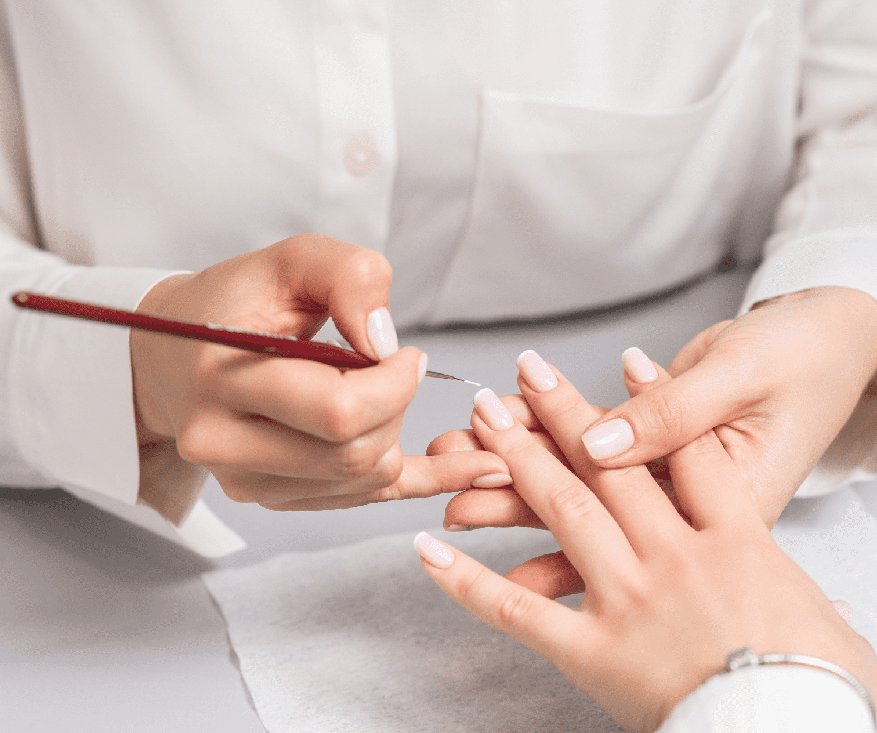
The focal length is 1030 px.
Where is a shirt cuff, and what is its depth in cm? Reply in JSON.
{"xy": [93, 403], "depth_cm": 36.8}
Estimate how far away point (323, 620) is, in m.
0.356
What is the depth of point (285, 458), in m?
0.296
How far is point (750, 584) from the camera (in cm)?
30.4
